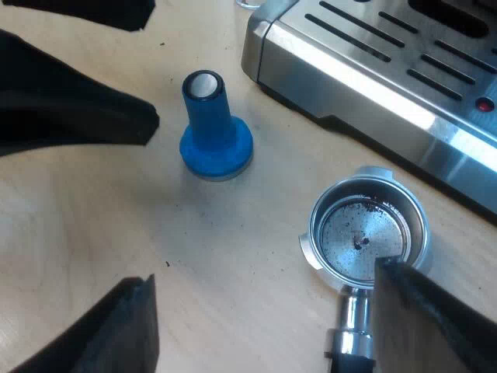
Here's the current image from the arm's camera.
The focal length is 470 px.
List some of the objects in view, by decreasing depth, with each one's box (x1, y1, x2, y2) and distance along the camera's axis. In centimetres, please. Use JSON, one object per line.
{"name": "blue tamper", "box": [179, 71, 253, 181], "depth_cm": 31.1}
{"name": "stainless steel espresso machine", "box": [242, 0, 497, 214], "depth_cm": 28.9}

